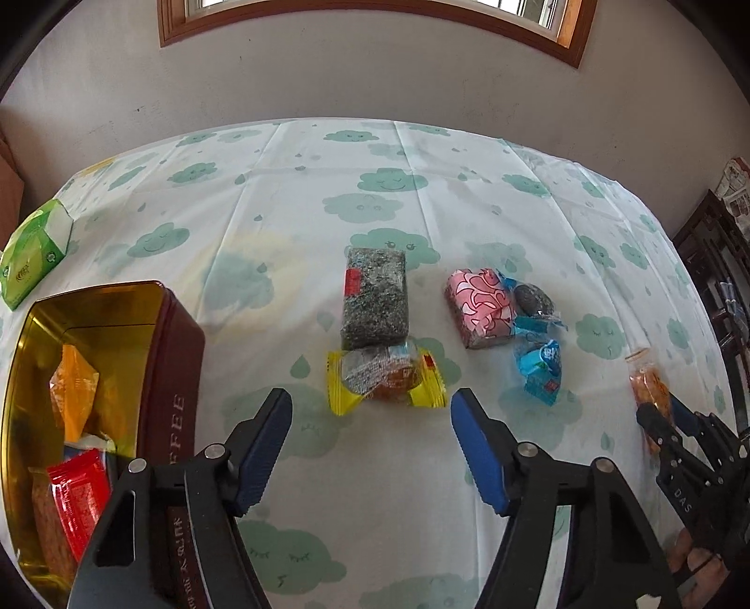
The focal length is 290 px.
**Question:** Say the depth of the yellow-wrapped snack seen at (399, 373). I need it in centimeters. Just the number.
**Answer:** 13.9

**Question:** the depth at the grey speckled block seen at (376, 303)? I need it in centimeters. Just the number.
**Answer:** 15.5

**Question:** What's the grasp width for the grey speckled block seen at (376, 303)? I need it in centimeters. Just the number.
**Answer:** 3.5

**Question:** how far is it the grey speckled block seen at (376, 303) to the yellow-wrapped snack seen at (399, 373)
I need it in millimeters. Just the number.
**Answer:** 40

